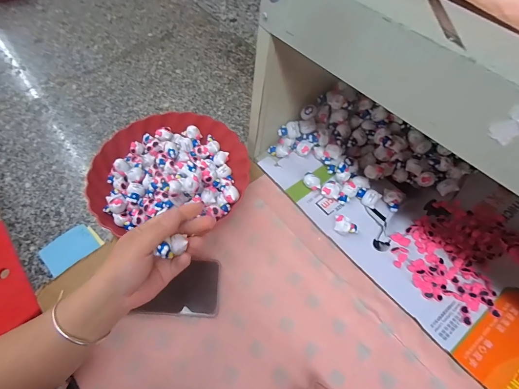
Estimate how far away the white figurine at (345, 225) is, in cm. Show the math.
Opposite edges: (333, 228), (357, 228)
Real span ≈ 3.5 cm
Span in pixels = 357 - 333 = 24 px
Focal length ≈ 290 px
Depth = focal length · real span / span in pixels = 290 · 3.5 / 24 = 42.3 cm
